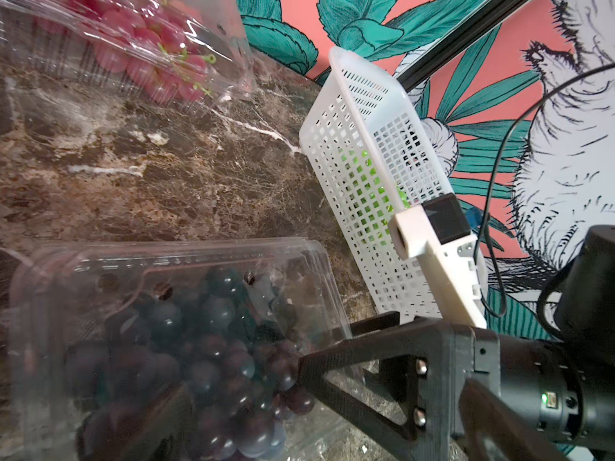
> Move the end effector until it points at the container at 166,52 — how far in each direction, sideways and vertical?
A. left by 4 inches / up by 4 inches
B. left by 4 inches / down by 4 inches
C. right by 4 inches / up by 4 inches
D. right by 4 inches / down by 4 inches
A
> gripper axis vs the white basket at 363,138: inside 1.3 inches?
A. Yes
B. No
B
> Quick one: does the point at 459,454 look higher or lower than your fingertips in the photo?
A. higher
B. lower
B
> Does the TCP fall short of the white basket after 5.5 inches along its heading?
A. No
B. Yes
B
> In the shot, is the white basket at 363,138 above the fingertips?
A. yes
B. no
A
